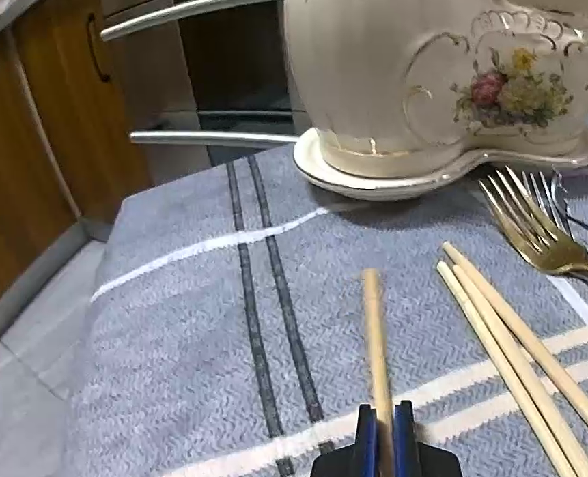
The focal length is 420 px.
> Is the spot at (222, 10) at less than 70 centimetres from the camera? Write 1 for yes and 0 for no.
1
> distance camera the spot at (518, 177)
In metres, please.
Roughly 0.198 metres from the viewpoint.
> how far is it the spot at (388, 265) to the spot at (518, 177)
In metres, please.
They're about 0.090 metres apart.
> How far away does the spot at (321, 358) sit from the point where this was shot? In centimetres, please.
Depth: 14.5 centimetres.
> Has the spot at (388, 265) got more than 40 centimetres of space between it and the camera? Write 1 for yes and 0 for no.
0
